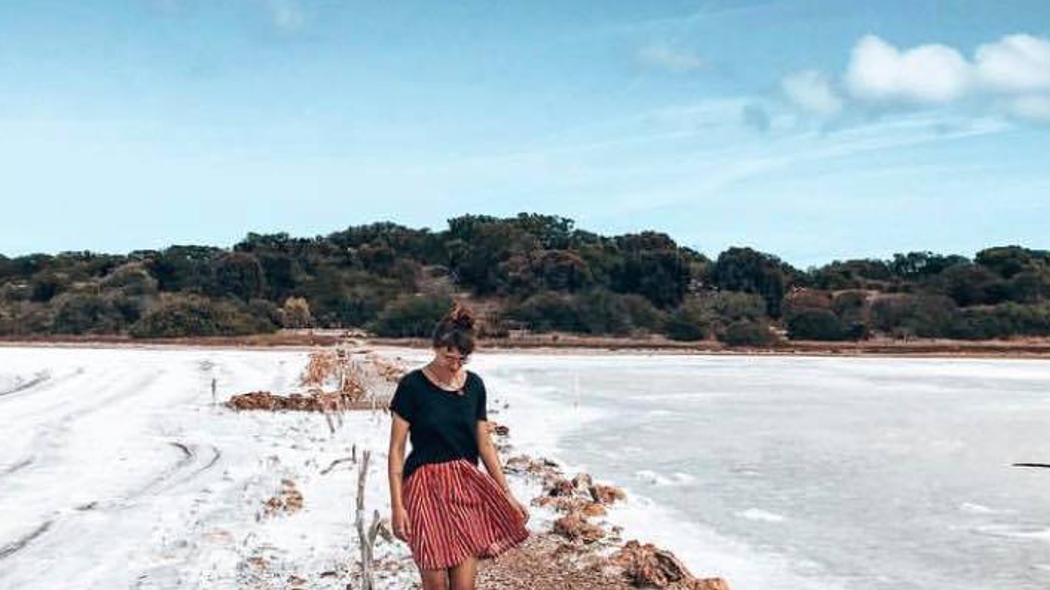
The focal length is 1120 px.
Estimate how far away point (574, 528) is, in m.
8.25
